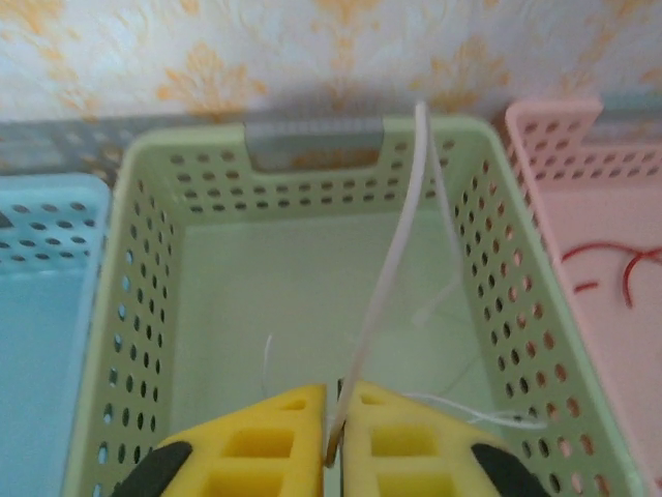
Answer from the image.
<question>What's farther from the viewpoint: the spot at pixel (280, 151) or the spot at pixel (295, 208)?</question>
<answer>As for the spot at pixel (280, 151) and the spot at pixel (295, 208), the farther away is the spot at pixel (295, 208).</answer>
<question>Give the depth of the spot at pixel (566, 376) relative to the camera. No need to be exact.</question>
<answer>Measured from the camera, the spot at pixel (566, 376) is 183 mm away.</answer>
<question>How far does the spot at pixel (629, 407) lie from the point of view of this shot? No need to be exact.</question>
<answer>Looking through the camera, the spot at pixel (629, 407) is about 240 mm away.</answer>
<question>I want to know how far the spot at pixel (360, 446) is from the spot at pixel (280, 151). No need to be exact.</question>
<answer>The distance from the spot at pixel (360, 446) to the spot at pixel (280, 151) is 201 mm.</answer>
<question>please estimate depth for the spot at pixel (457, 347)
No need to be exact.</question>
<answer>From the lens, the spot at pixel (457, 347) is about 254 mm away.</answer>
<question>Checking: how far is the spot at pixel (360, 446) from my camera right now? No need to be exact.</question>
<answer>The distance from the camera to the spot at pixel (360, 446) is 63 mm.</answer>
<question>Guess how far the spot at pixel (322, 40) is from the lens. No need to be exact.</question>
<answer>The camera is separated from the spot at pixel (322, 40) by 205 mm.</answer>
